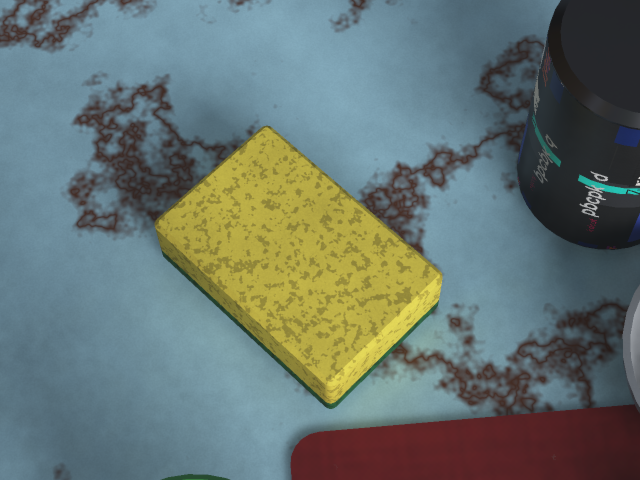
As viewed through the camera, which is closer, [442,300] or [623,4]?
[623,4]

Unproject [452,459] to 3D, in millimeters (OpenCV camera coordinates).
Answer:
(53, 88, 554)

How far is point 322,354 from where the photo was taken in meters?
0.544

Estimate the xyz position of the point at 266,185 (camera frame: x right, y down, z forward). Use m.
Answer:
(-0.022, -0.023, 0.577)

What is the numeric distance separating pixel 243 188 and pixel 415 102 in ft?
0.331

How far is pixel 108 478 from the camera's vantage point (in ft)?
1.821

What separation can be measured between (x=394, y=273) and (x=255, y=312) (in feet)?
0.192

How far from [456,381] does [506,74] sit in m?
0.152

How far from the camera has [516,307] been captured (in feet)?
1.919

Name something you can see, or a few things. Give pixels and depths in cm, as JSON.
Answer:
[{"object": "sponge", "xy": [299, 265], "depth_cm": 56.1}]

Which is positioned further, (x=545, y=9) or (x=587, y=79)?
(x=545, y=9)

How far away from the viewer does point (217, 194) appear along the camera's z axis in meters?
0.575

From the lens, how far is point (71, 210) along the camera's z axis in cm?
60.8

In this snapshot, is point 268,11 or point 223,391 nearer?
point 223,391

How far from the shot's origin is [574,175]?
1.792ft

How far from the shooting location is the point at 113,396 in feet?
1.870

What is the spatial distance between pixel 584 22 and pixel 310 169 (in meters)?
0.132

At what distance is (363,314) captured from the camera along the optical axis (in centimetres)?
55.1
